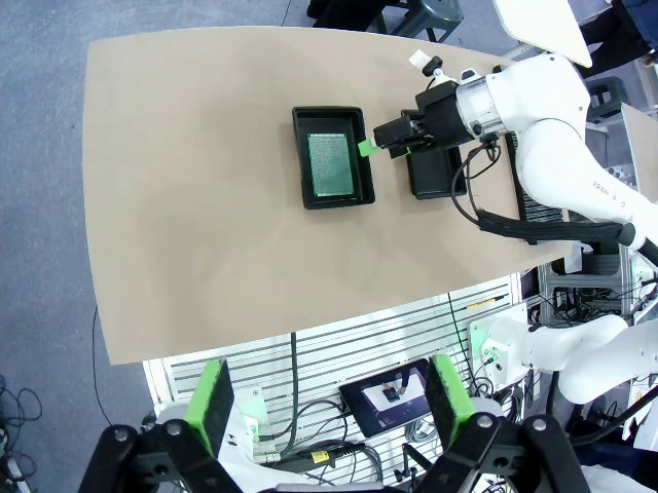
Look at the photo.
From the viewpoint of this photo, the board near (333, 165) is 68.5 cm away.
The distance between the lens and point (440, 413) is 11.8 cm.
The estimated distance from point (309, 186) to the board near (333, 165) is 6.6 cm.
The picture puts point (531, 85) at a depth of 38.8 cm.
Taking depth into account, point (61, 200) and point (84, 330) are 52.1 cm apart.
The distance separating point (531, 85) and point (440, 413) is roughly 43.7 cm.
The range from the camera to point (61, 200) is 118.3 cm.
